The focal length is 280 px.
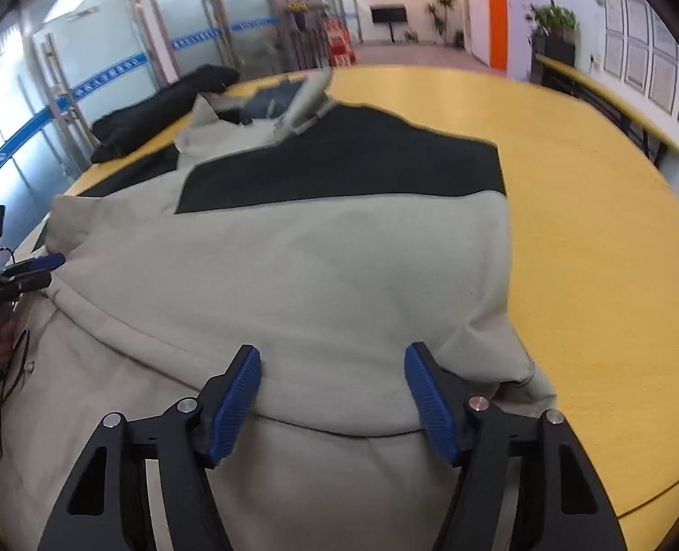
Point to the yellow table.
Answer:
(595, 232)

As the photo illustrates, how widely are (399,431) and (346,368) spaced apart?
0.033 m

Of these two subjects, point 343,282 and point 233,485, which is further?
point 343,282

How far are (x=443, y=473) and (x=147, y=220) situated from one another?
27.3 cm

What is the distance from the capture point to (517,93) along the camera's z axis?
367mm

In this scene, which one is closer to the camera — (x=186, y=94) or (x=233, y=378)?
(x=233, y=378)

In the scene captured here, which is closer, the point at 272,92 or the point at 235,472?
the point at 235,472

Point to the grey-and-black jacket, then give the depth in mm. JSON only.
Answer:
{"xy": [323, 260], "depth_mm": 135}

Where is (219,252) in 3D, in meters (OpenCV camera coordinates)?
(-0.072, -0.014, 0.156)

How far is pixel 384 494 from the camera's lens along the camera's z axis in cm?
7.7

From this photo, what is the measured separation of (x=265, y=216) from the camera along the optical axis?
160mm

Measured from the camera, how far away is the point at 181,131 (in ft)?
1.009

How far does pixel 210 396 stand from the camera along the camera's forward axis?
7.3 cm

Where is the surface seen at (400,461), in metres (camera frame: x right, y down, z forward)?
(0.023, 0.068, 0.084)

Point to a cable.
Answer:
(0,426)

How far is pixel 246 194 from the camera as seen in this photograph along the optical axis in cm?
19.4

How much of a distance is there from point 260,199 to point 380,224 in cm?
9.8

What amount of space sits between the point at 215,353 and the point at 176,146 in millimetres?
327

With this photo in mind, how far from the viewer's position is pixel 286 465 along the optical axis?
0.087 metres

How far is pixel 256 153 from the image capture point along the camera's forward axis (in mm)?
227
